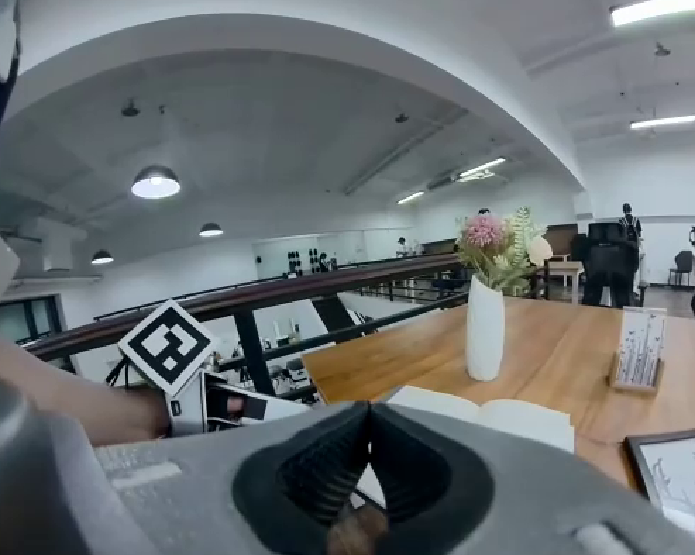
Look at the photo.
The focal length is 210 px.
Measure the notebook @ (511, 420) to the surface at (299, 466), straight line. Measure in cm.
33.5cm
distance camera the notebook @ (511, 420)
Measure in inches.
8.6in
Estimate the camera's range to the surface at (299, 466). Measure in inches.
2.1in
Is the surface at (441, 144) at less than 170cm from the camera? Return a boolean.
false
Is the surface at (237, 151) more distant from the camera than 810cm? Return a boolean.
false
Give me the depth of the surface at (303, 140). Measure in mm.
3396mm
